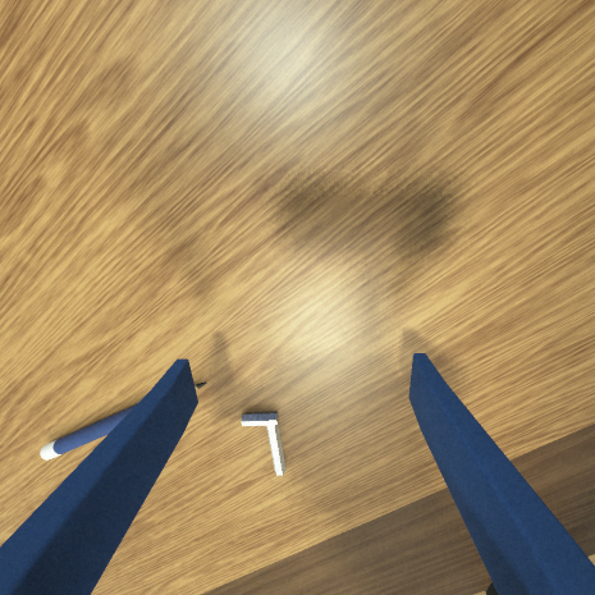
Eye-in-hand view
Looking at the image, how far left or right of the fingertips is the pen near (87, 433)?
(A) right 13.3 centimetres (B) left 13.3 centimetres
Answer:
(B) left 13.3 centimetres
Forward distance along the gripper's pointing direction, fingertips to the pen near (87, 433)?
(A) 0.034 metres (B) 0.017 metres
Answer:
(A) 0.034 metres
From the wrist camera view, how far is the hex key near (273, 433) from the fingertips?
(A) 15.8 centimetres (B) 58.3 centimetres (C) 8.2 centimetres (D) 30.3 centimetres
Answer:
(C) 8.2 centimetres
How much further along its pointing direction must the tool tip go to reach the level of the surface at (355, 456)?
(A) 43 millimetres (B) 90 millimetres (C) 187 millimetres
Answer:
(A) 43 millimetres
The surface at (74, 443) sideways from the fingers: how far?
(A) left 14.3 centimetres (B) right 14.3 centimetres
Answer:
(A) left 14.3 centimetres
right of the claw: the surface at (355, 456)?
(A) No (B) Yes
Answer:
(B) Yes
